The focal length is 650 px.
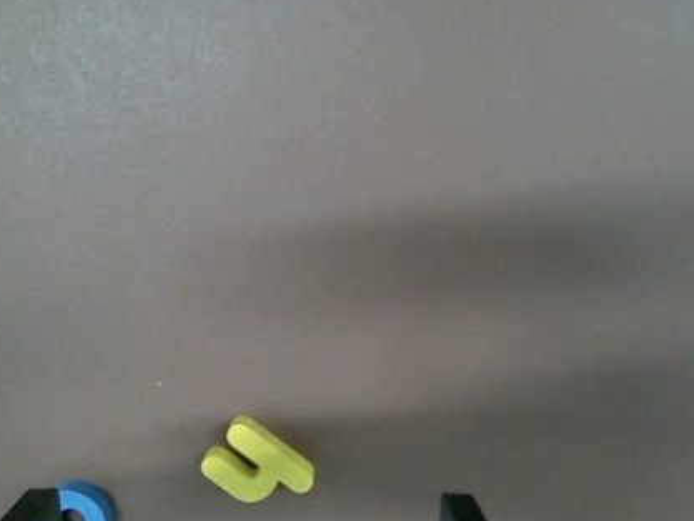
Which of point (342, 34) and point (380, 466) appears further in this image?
point (380, 466)

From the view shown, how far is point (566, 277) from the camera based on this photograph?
20.9 centimetres

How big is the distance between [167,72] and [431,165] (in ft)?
0.285

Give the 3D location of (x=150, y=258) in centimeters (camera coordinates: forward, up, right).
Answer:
(20.6, 0.1, -6.4)

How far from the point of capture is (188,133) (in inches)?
7.87

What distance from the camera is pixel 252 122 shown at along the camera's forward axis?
7.86 inches

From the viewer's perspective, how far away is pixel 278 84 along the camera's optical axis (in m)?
0.198

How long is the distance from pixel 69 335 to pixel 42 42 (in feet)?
0.310

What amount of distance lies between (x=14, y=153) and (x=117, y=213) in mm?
38

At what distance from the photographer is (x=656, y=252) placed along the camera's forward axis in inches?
8.19

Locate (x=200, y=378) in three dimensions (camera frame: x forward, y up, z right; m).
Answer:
(0.213, -0.040, -0.049)

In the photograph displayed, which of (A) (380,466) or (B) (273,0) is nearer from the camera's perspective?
(B) (273,0)

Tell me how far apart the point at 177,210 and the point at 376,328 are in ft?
0.246

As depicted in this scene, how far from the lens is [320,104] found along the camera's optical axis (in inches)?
7.84

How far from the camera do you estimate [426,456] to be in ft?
0.716

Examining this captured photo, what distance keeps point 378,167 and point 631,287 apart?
8.9 centimetres

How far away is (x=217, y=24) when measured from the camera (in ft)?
0.639

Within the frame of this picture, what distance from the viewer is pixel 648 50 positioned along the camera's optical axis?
0.650ft

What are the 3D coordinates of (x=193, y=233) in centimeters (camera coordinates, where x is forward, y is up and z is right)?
(20.5, 0.9, -5.0)

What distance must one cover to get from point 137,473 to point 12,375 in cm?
5.5
